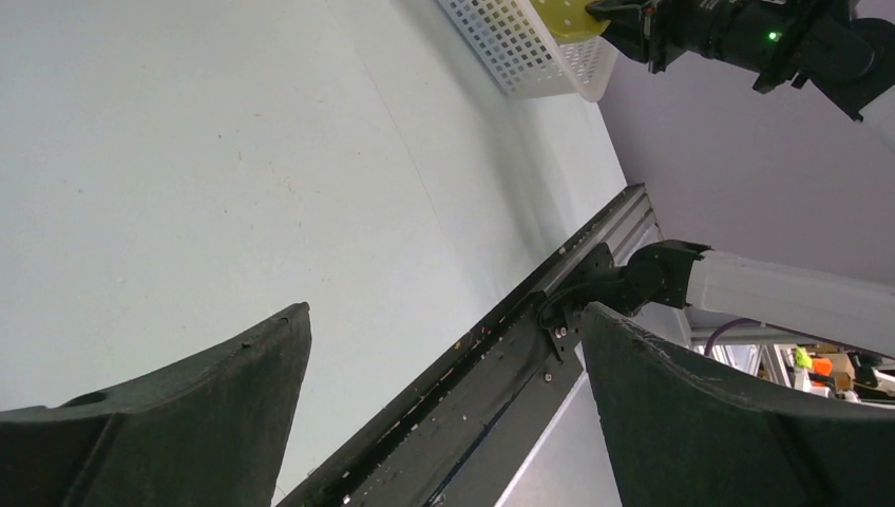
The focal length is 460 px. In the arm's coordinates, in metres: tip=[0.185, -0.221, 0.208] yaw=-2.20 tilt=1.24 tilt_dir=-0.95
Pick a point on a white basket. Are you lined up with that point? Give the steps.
White basket: at (538, 68)
Where the gripper would land if lowered vertically: (237, 341)
Gap right in the image ~ 0.254 m
Gap up in the image ~ 0.294 m
Image right, in the arm's axes = (cos(yaw), sin(yaw)) = (cos(-2.20), sin(-2.20)) = (-0.589, -0.808)
Image up, in the arm's axes = (-sin(yaw), cos(yaw)) = (0.808, -0.589)
Move = gap right * image right + gap up * image up = 0.254 * (-0.589, -0.808) + 0.294 * (0.808, -0.589) = (0.088, -0.378) m
Goal = tip + move = (0.185, -0.221) + (0.088, -0.378) = (0.273, -0.599) m
Distance to move = sqrt(0.088**2 + (-0.378)**2) = 0.388 m
Lined up (within 0.02 m)? 0.388 >= 0.02, so no
